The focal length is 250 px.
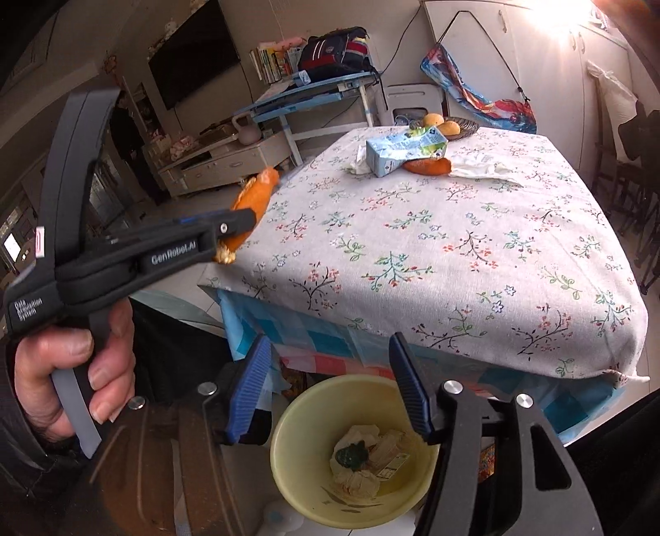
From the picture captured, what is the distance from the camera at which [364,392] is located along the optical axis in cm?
34.1

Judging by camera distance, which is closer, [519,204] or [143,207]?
[519,204]

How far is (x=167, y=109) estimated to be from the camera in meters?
1.819

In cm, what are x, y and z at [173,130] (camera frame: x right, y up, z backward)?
(-175.8, 164.9, -209.1)

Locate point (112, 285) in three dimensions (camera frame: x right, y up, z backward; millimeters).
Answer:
(-82, -3, -69)

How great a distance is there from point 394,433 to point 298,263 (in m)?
0.370

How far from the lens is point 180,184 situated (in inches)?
84.34

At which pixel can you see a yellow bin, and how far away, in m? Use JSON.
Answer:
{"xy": [301, 417], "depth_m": 0.326}

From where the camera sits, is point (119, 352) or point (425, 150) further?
point (425, 150)

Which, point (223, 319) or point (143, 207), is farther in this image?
point (143, 207)

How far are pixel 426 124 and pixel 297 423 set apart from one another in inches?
23.51

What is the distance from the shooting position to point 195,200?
2.073 metres

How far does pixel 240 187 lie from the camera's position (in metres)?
1.821

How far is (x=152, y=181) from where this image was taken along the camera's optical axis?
2672mm

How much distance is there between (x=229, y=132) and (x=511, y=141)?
1.779m

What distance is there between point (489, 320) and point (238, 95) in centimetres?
222.5

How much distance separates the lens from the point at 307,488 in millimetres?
270

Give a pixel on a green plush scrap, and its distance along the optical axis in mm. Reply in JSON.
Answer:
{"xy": [351, 456], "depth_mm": 377}

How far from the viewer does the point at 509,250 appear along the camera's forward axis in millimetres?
181
